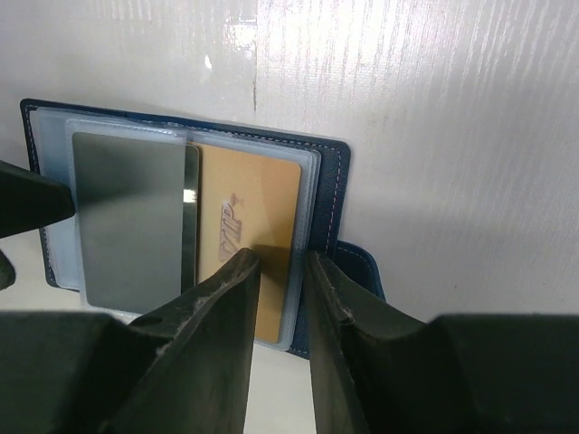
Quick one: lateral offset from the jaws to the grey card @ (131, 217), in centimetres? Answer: 6.9 centimetres to the left
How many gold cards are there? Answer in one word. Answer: One
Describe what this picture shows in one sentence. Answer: Black gripper fingers are at a dark blue stitched holder with clear sleeves containing a grey card and a gold card, lying on a pale surface.
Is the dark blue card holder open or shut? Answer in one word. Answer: Open
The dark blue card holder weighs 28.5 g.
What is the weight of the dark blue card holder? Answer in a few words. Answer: 28.5 g
